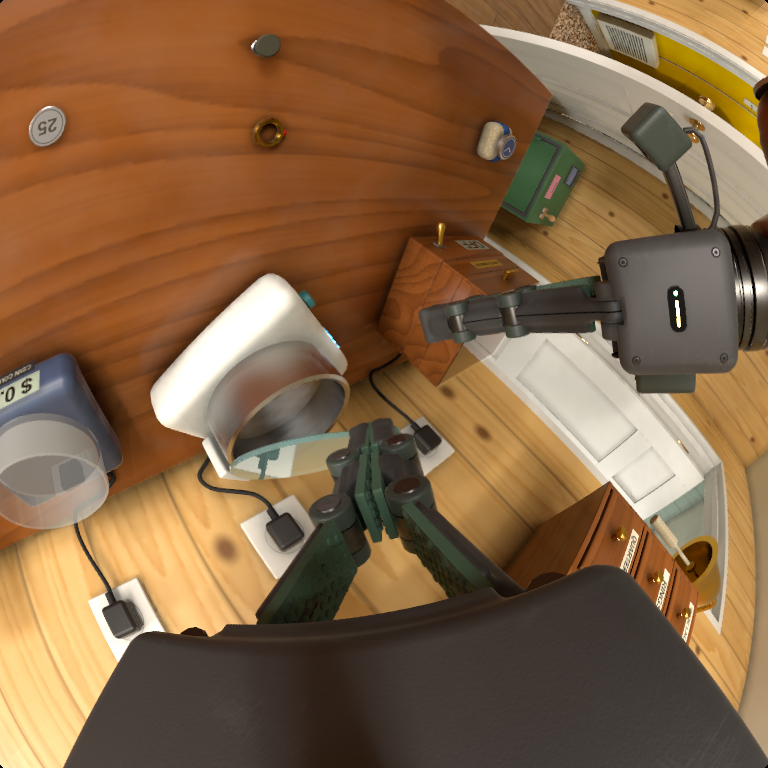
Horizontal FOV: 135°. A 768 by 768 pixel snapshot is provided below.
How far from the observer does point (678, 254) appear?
8.2 centimetres

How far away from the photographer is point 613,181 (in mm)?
1143

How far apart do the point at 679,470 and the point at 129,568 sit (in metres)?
1.858

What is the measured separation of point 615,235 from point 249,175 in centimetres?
178.9

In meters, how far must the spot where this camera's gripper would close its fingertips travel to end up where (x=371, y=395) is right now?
0.403

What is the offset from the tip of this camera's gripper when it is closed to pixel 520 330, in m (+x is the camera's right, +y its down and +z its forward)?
(0.082, -0.067, 0.008)

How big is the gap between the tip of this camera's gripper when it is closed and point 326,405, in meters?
0.196

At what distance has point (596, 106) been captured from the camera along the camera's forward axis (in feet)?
2.536

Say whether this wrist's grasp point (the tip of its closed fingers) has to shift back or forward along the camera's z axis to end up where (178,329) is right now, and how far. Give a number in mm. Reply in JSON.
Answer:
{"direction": "forward", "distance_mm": 76}

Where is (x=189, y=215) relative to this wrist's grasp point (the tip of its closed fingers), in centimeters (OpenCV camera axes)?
(-13.3, -15.5, 1.4)

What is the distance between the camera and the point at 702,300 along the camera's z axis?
0.080 metres

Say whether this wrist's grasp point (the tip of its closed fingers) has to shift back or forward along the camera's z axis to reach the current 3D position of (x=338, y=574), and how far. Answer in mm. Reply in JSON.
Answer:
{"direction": "back", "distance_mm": 76}

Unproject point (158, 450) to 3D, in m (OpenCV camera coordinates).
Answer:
(-0.269, 0.079, 0.320)

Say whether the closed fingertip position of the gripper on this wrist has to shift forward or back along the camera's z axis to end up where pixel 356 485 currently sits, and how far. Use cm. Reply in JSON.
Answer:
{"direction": "back", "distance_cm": 5.0}

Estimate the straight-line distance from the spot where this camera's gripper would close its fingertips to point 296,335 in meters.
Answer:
0.154

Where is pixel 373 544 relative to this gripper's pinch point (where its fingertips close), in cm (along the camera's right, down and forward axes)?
(-1.0, 17.6, 23.0)

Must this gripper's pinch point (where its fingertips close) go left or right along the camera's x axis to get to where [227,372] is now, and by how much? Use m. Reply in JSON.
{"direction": "left", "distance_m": 0.125}

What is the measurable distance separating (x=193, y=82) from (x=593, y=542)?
533mm

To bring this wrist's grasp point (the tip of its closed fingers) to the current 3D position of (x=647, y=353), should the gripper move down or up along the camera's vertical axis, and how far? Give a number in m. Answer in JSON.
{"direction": "up", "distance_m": 0.049}

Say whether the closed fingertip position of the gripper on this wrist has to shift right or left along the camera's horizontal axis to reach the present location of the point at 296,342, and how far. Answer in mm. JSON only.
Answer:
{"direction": "left", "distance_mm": 73}
